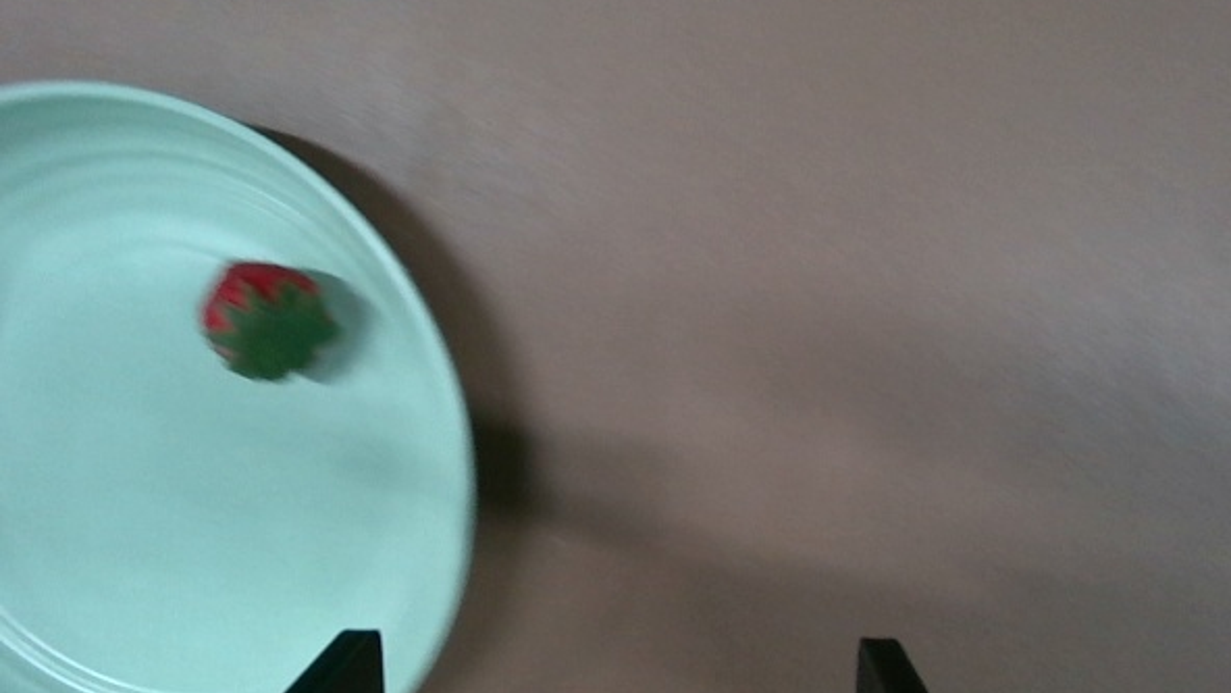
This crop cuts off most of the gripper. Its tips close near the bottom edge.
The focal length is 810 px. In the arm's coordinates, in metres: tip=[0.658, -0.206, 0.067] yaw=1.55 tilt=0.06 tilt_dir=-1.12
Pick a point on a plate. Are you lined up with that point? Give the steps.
Plate: pixel (127, 496)
Going straight down, the gripper lands at: (649, 562)
Offset right in the image ≈ -0.154 m
Offset up in the image ≈ 0.022 m
Image right, in the arm's axes = (cos(yaw), sin(yaw)) = (cos(1.55), sin(1.55)) = (0.021, 1.000)
Image up, in the arm's axes = (-sin(yaw), cos(yaw)) = (-1.000, 0.021)
Move = offset right × image right + offset up × image up = -0.154 × (0.021, 1.000) + 0.022 × (-1.000, 0.021) = (-0.025, -0.154) m
New position = tip + move = (0.658, -0.206) + (-0.025, -0.154) = (0.633, -0.360) m
Length of the move = √((-0.025)² + (-0.154)²) = 0.156 m
Lined up (within 0.02 m)? 0.156 ≥ 0.02, so no
